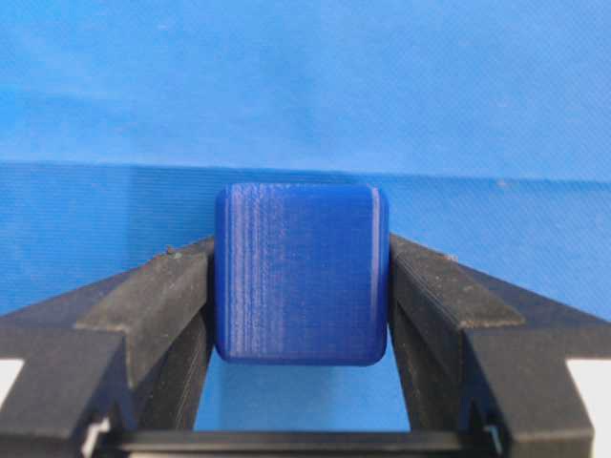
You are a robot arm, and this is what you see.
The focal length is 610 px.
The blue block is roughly 4 cm across.
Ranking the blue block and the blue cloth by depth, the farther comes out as the blue cloth.
